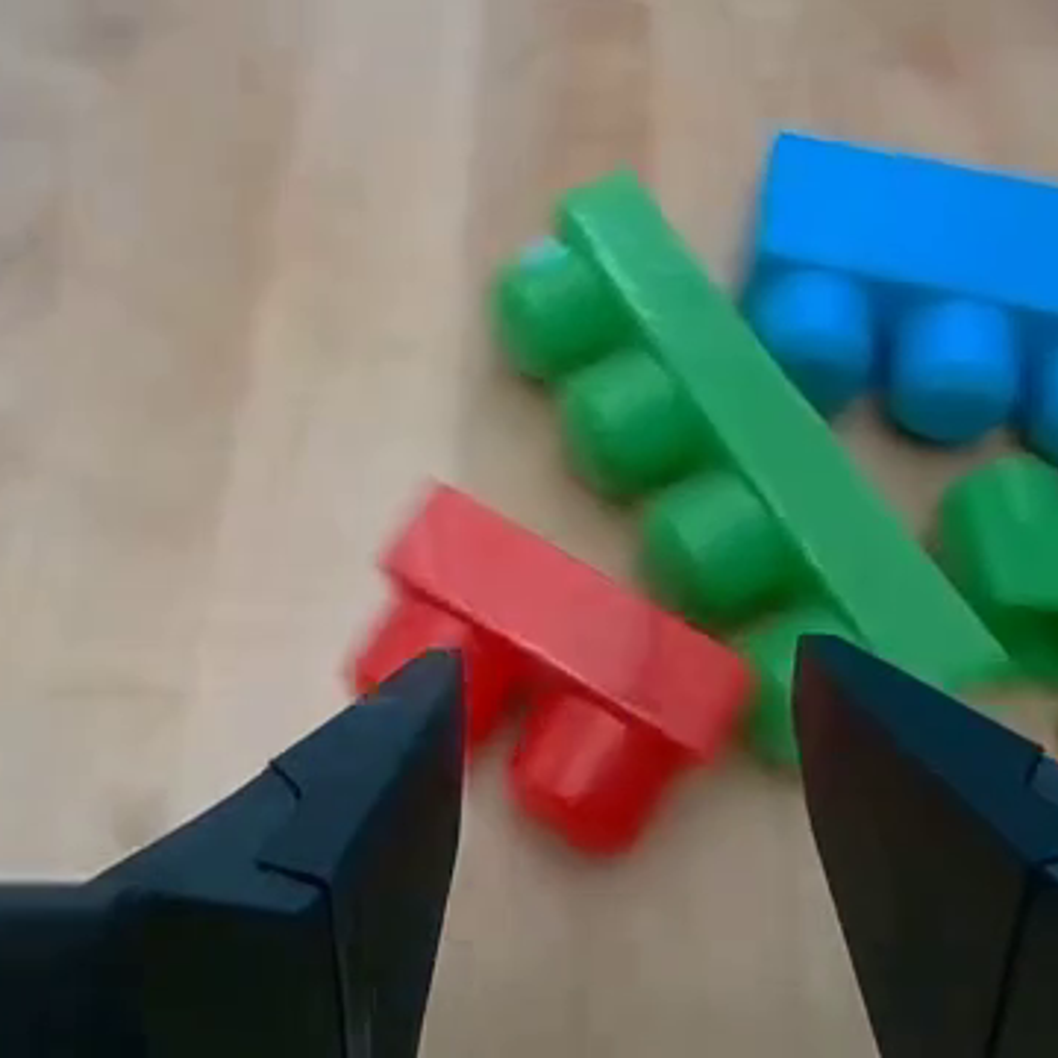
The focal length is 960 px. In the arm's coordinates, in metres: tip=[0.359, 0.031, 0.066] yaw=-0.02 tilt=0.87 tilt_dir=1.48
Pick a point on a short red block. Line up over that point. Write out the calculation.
Short red block: at (565, 662)
Going straight down, the gripper lands at: (572, 802)
Gap right in the picture ≈ -0.001 m
Gap up in the picture ≈ 0.019 m
Picture right, in the arm's axes = (cos(yaw), sin(yaw)) = (cos(-0.02), sin(-0.02)) = (1.000, -0.020)
Picture up, in the arm's axes = (-sin(yaw), cos(yaw)) = (0.020, 1.000)
Move = gap right · picture right + gap up · picture up = -0.001 · (1.000, -0.020) + 0.019 · (0.020, 1.000) = (-0.001, 0.019) m
New position = tip + move = (0.359, 0.031) + (-0.001, 0.019) = (0.358, 0.050) m
Distance to move = √((-0.001)² + 0.019²) = 0.019 m
Lined up before the move (within 0.02 m)? 0.019 < 0.02, so yes
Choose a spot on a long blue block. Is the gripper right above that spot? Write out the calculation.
Long blue block: at (1050, 280)
Going straight down, the gripper lands at: (572, 802)
Gap right in the picture ≈ 0.103 m
Gap up in the picture ≈ 0.107 m
Picture right, in the arm's axes = (cos(yaw), sin(yaw)) = (cos(-0.02), sin(-0.02)) = (1.000, -0.020)
Picture up, in the arm's axes = (-sin(yaw), cos(yaw)) = (0.020, 1.000)
Move = gap right · picture right + gap up · picture up = 0.103 · (1.000, -0.020) + 0.107 · (0.020, 1.000) = (0.105, 0.105) m
New position = tip + move = (0.359, 0.031) + (0.105, 0.105) = (0.464, 0.136) m
Distance to move = √(0.105² + 0.105²) = 0.148 m
Lined up (within 0.02 m)? 0.148 ≥ 0.02, so no
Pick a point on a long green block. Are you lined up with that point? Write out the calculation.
Long green block: at (739, 468)
Going straight down, the gripper lands at: (572, 802)
Gap right in the picture ≈ 0.031 m
Gap up in the picture ≈ 0.058 m
Picture right, in the arm's axes = (cos(yaw), sin(yaw)) = (cos(-0.02), sin(-0.02)) = (1.000, -0.020)
Picture up, in the arm's axes = (-sin(yaw), cos(yaw)) = (0.020, 1.000)
Move = gap right · picture right + gap up · picture up = 0.031 · (1.000, -0.020) + 0.058 · (0.020, 1.000) = (0.032, 0.057) m
New position = tip + move = (0.359, 0.031) + (0.032, 0.057) = (0.391, 0.088) m
Distance to move = √(0.032² + 0.057²) = 0.065 m
Lined up (within 0.02 m)? 0.065 ≥ 0.02, so no
